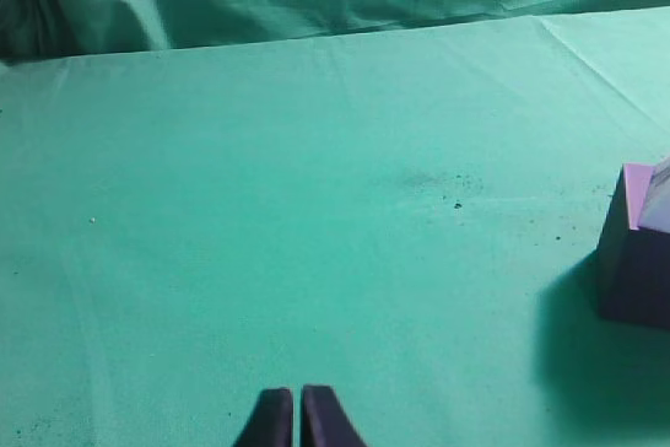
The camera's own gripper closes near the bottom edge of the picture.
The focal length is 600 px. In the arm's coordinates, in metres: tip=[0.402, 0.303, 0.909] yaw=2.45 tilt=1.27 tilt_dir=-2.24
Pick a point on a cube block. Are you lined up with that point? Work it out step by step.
Cube block: at (639, 274)
Where the gripper would land if lowered straight down: below the picture
Gap right in the picture: about 0.163 m
Gap up in the picture: about 0.160 m
Picture right, in the arm's axes = (cos(yaw), sin(yaw)) = (cos(2.45), sin(2.45)) = (-0.770, 0.638)
Picture up, in the arm's axes = (-sin(yaw), cos(yaw)) = (-0.638, -0.770)
Move = gap right * picture right + gap up * picture up = 0.163 * (-0.770, 0.638) + 0.160 * (-0.638, -0.770) = (-0.228, -0.019) m
New position = tip + move = (0.402, 0.303) + (-0.228, -0.019) = (0.174, 0.284) m
Distance to move = sqrt((-0.228)^2 + (-0.019)^2) = 0.229 m
Lined up (within 0.02 m)? 0.229 >= 0.02, so no
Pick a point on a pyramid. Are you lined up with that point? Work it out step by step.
Pyramid: at (664, 198)
Where the gripper would land if lowered straight down: below the picture
Gap right in the picture: about 0.173 m
Gap up in the picture: about 0.177 m
Picture right, in the arm's axes = (cos(yaw), sin(yaw)) = (cos(2.45), sin(2.45)) = (-0.770, 0.638)
Picture up, in the arm's axes = (-sin(yaw), cos(yaw)) = (-0.638, -0.770)
Move = gap right * picture right + gap up * picture up = 0.173 * (-0.770, 0.638) + 0.177 * (-0.638, -0.770) = (-0.246, -0.026) m
New position = tip + move = (0.402, 0.303) + (-0.246, -0.026) = (0.156, 0.277) m
Distance to move = sqrt((-0.246)^2 + (-0.026)^2) = 0.247 m
Lined up (within 0.02 m)? 0.247 >= 0.02, so no
